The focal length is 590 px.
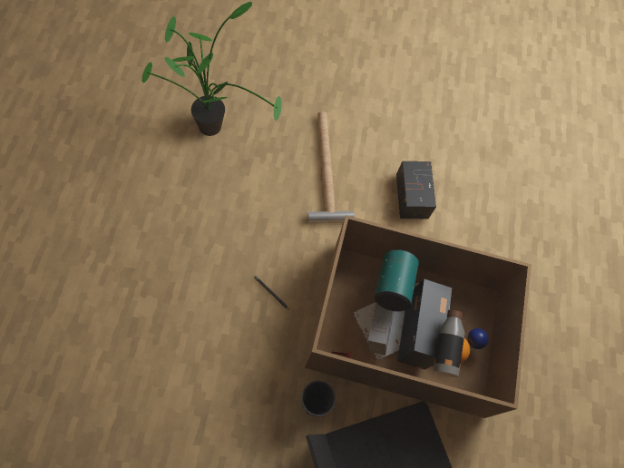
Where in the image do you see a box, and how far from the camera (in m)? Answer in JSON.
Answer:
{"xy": [424, 324], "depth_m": 1.233}

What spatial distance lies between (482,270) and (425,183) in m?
0.247

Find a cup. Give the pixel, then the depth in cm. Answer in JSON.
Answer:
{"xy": [317, 398], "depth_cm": 126.0}

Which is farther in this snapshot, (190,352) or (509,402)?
(190,352)

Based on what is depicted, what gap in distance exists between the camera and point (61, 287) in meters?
1.304

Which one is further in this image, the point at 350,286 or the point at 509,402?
the point at 350,286

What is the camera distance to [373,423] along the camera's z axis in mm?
1243

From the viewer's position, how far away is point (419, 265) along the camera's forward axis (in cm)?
137.5

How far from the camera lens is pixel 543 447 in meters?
1.269

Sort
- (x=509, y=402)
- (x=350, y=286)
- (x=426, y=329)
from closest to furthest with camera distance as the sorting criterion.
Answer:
(x=509, y=402)
(x=426, y=329)
(x=350, y=286)

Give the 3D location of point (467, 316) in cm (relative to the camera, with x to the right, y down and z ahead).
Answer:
(35.6, 18.8, 136.3)

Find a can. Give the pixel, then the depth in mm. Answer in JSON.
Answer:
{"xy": [396, 280], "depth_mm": 1184}

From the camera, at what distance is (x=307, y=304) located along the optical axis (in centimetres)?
134.2

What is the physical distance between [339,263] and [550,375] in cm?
52.9

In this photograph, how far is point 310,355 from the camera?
1.158 m

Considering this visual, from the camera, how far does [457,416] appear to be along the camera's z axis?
4.188 feet

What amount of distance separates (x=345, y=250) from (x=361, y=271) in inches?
2.49

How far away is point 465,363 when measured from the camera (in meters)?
1.320

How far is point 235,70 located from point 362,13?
423mm

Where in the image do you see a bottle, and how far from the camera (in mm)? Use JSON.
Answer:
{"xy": [450, 346], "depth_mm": 1171}

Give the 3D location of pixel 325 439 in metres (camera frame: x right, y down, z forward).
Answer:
(0.026, 0.411, 1.187)
